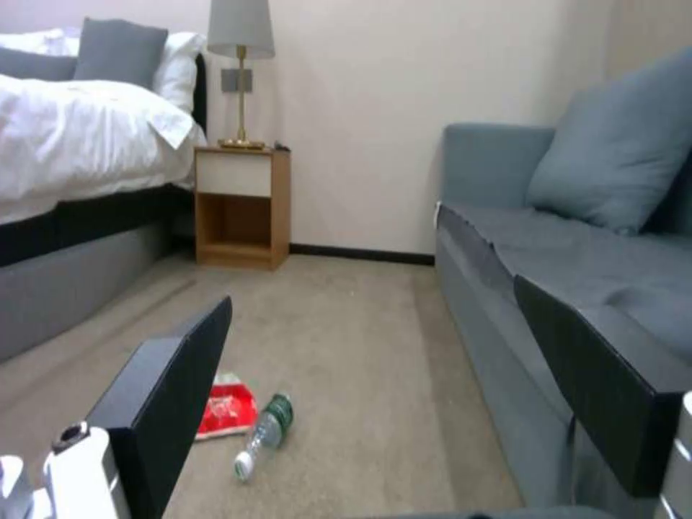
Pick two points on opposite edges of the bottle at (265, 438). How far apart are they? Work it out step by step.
Physical size ≈ 6.2 cm
Edge pixels: (251, 431), (279, 446)
Size in the image = √((279 - 251)² + (446 - 431)²) = 32 px
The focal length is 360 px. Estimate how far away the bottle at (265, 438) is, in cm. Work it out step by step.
Distance from the camera = focal length · physical size / size in the image = 360 · 6.2 / 32 = 69.8 cm
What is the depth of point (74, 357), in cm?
95.7
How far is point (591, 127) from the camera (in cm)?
126.7
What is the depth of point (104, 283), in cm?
124.9
